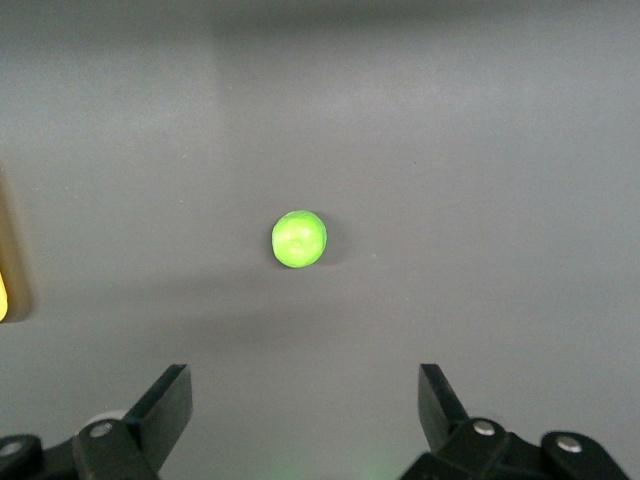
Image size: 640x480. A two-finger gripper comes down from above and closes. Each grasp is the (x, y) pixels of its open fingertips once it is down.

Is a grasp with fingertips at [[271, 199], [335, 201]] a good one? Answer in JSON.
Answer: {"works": false, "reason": "misses"}

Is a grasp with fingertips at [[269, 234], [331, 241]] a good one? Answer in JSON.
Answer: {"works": true}

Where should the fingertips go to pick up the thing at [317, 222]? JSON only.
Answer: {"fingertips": [[267, 230], [331, 246]]}

